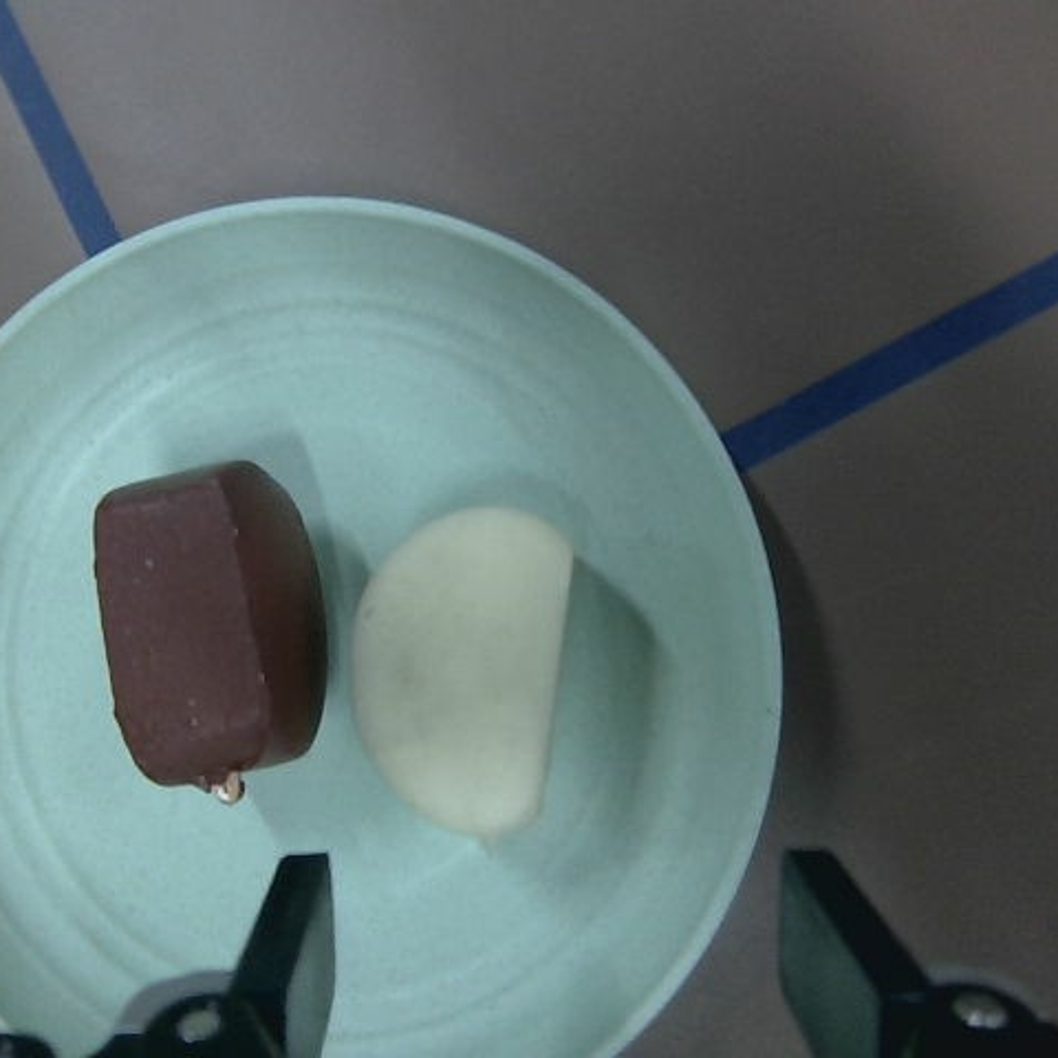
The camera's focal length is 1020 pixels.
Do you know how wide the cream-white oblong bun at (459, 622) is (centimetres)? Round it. Measured across, the cream-white oblong bun at (459, 622) comes to 4 centimetres.
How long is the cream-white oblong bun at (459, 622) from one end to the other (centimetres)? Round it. The actual length of the cream-white oblong bun at (459, 622) is close to 6 centimetres.
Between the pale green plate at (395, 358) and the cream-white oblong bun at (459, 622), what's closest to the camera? Of the two, the pale green plate at (395, 358) and the cream-white oblong bun at (459, 622), the one nearest the camera is the cream-white oblong bun.
